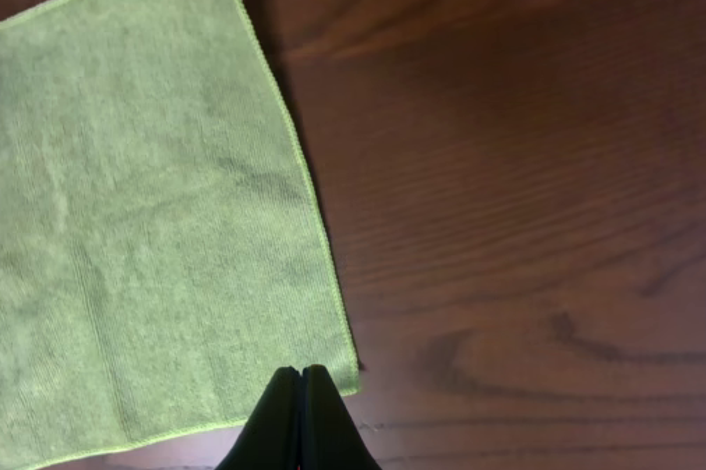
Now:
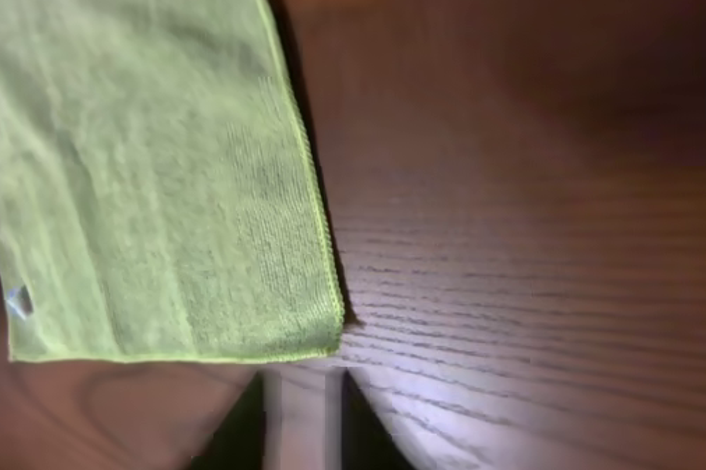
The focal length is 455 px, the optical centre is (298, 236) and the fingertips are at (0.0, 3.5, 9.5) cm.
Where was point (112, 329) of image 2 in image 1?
[115, 418]
